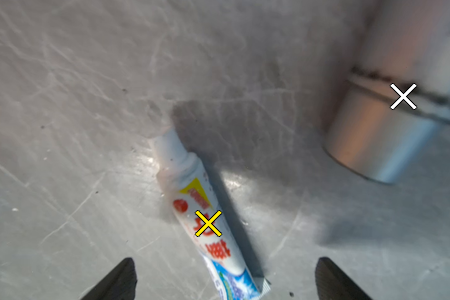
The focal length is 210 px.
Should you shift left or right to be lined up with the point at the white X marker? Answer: right
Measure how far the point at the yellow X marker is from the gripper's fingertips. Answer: 2.4 cm
